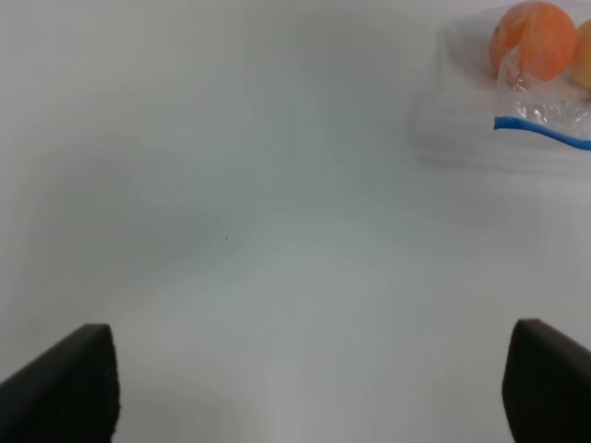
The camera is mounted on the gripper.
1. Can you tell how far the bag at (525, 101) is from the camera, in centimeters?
43.8 cm.
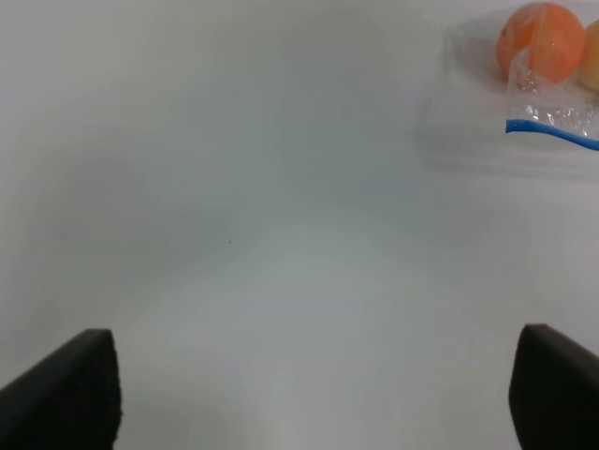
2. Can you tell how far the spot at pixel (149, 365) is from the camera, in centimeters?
37.7 cm.
